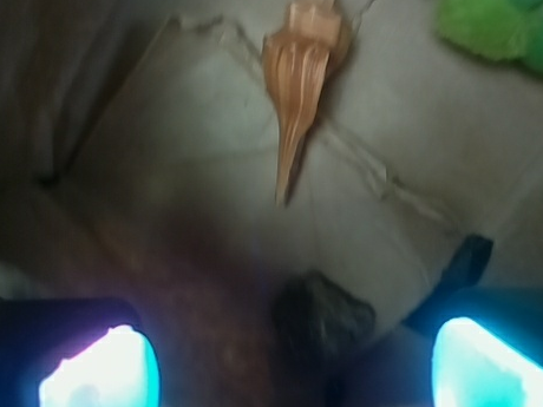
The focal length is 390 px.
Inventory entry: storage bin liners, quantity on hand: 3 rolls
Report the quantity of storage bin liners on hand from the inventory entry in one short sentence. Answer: There are 3 rolls of storage bin liners on hand.
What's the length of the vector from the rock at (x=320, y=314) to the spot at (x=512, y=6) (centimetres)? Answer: 12
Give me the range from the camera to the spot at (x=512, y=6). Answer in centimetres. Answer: 11
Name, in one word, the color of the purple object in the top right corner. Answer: Green
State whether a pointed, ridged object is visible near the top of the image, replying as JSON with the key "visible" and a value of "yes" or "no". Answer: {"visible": "yes"}
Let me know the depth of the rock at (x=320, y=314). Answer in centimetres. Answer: 15
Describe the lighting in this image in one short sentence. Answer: The scene is dim, with bright glowing areas in the bottom corners.
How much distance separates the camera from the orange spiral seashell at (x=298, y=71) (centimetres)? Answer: 12
